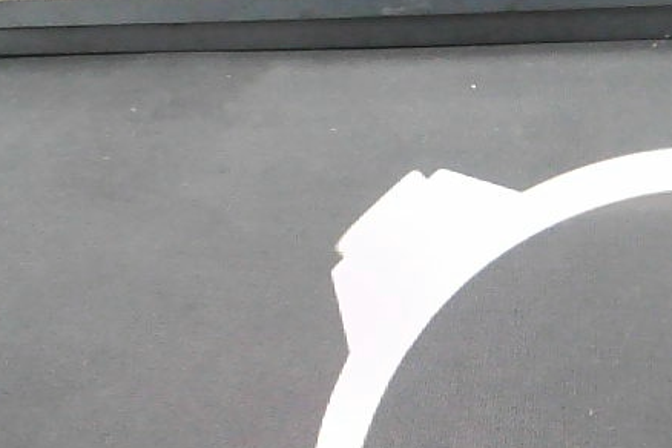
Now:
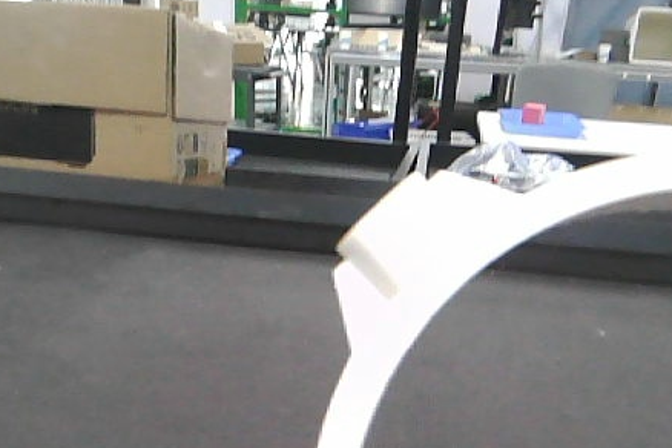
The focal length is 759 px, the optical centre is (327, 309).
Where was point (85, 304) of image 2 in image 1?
[221, 141]
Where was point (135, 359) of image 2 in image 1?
[278, 198]
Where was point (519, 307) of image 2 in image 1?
out of view
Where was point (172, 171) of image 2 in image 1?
out of view
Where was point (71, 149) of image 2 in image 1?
out of view
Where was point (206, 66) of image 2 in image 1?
out of view
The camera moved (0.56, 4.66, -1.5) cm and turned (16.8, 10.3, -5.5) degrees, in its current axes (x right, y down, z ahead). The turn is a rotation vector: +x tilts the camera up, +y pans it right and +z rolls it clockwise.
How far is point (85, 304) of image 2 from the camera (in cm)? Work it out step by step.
In image 1: (221, 141)
Lens distortion: small
With the camera's turn undone = (221, 141) rotated by (-16.8, -10.3, 5.5) degrees = (87, 348)
Disparity in y = 348 - 304 = 44 px
Pixels from centre = 348 - 309 = 39 px
Depth = (focal length · move down - pixels from centre · move ahead) / disparity = (759 · 4.66 - 39 · (-1.5)) / 44 = (3536.94 - (-58.5)) / 44 = 3595.44 / 44 = 81.7 cm
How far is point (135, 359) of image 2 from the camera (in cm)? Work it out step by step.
In image 1: (278, 198)
Lens distortion: small
With the camera's turn undone = (278, 198) rotated by (-16.8, -10.3, 5.5) degrees = (138, 411)
Disparity in y = 411 - 359 = 52 px
Pixels from centre = 411 - 309 = 102 px
Depth = (focal length · move down - pixels from centre · move ahead) / disparity = (759 · 4.66 - 102 · (-1.5)) / 52 = (3536.94 - (-153)) / 52 = 3689.94 / 52 = 71.0 cm
